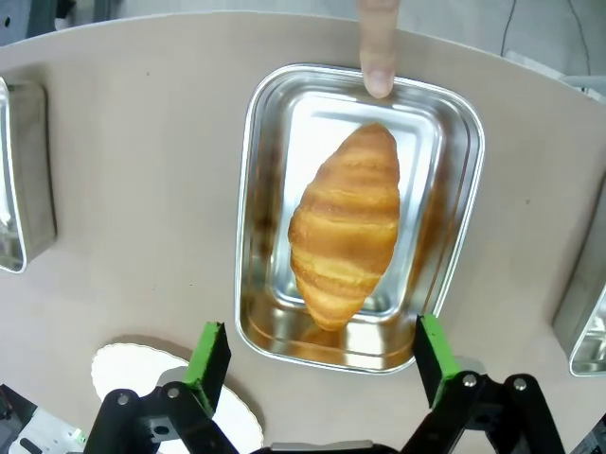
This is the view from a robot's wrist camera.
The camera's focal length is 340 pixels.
Depth from the camera, the white plate at (131, 366) as reference: is the bread closer or farther?
closer
How does the white plate at (131, 366) compare with the container at (306, 108) in distance from the camera? Answer closer or farther.
farther
Is the bread less than 3 centimetres wide from edge to edge?
no
